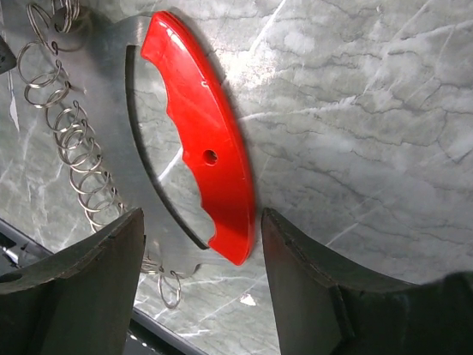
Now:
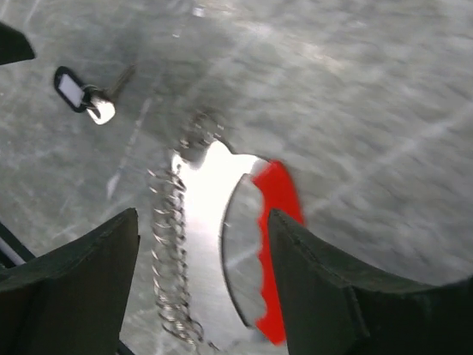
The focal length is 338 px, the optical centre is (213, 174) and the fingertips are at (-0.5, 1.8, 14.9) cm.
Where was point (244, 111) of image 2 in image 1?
out of view
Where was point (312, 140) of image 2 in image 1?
out of view
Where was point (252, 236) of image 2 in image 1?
[171, 134]
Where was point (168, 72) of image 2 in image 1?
out of view
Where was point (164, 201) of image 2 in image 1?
[65, 117]
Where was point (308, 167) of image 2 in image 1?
[210, 7]
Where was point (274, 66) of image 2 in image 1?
out of view
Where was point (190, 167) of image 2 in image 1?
[70, 60]
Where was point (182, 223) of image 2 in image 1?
[90, 138]
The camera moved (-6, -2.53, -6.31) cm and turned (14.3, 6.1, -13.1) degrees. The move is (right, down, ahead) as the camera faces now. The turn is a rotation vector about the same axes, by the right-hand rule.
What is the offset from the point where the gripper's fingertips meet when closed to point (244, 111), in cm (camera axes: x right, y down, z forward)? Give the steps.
Same point in image 1: out of view, so can't triangulate
Estimated depth ≈ 20.8 cm
Right of the camera = (x - centre x) * depth / focal length = (244 - 213) * 20.8 / 338 = 1.9 cm
Down from the camera = (y - centre y) * depth / focal length = (111 - 174) * 20.8 / 338 = -3.9 cm
From the fingertips = (right, down, depth) - fingertips = (1.9, -3.9, 20.8) - (-0.5, 1.8, 14.9) = (2.4, -5.7, 5.9) cm
Between the fingers? no
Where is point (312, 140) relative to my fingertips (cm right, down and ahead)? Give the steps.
Same point in image 1: out of view, so can't triangulate
Estimated depth ≈ 19.3 cm
Right of the camera = (x - centre x) * depth / focal length = (312 - 213) * 19.3 / 338 = 5.7 cm
Down from the camera = (y - centre y) * depth / focal length = (140 - 174) * 19.3 / 338 = -1.9 cm
From the fingertips = (right, down, depth) - fingertips = (5.7, -1.9, 19.3) - (-0.5, 1.8, 14.9) = (6.2, -3.7, 4.4) cm
Between the fingers? no
